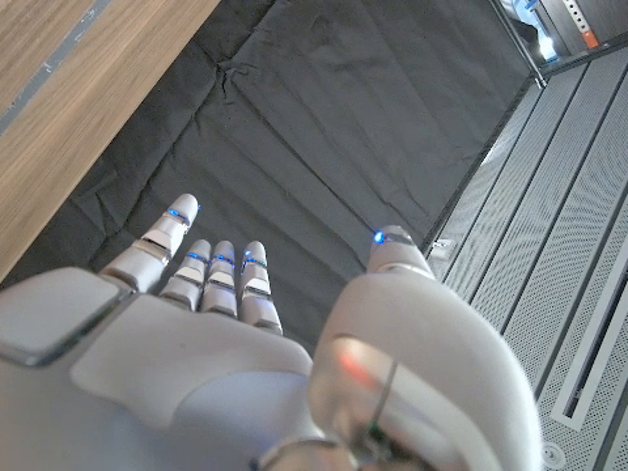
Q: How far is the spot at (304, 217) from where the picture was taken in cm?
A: Close to 79.5 cm.
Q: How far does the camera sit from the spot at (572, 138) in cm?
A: That's 180.4 cm.
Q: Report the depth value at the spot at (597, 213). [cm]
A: Somewhere near 147.0 cm.
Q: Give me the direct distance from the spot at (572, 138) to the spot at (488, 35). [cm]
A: Estimated: 115.2 cm.
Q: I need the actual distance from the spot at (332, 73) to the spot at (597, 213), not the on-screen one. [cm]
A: The distance is about 140.3 cm.
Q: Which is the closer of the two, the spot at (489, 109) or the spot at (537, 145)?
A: The closer one is the spot at (489, 109).
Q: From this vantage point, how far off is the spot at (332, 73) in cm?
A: About 79.5 cm.
